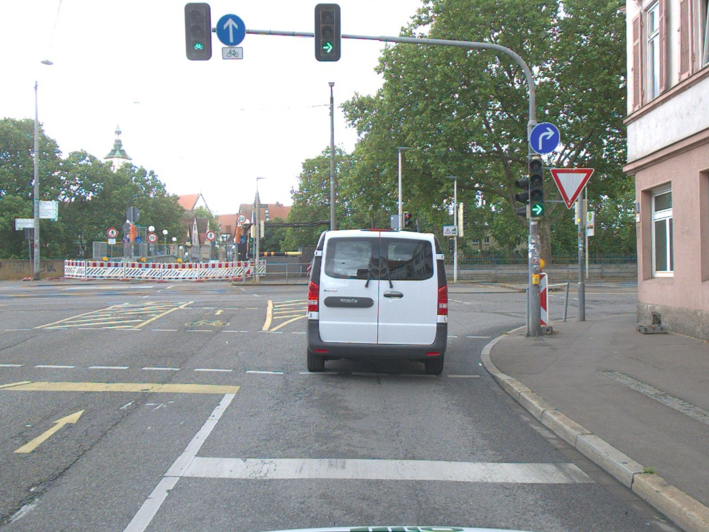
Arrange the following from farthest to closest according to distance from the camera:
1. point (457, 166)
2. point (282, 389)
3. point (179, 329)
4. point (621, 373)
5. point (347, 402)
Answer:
point (457, 166)
point (179, 329)
point (621, 373)
point (282, 389)
point (347, 402)

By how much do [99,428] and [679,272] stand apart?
441 inches

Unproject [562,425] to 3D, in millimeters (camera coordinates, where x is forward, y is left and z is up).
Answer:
(6556, -1918, -1403)

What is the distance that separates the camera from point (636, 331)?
13.7 m

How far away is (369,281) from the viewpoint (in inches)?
345

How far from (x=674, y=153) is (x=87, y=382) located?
11.1m

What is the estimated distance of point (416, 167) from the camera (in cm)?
4101

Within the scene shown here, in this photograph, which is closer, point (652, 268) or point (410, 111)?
point (652, 268)

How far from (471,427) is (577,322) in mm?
10829

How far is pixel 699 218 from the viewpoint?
41.6 ft

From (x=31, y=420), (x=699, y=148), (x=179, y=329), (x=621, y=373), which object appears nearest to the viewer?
(x=31, y=420)

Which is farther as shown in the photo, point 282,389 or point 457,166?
point 457,166

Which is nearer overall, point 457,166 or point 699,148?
point 699,148

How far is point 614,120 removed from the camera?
39961mm

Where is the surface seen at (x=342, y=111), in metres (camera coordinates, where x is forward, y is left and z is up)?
(42.06, 0.69, 8.67)

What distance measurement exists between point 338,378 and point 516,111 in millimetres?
33842

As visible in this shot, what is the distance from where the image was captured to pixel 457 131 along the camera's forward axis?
38.2m

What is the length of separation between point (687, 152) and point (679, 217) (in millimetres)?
1183

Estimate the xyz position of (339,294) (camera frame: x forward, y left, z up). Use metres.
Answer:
(8.78, 0.18, -0.33)

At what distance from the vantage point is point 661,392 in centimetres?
805

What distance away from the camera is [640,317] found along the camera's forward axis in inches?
615

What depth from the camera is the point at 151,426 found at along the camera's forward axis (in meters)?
6.48

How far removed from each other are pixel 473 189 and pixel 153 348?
3654 centimetres
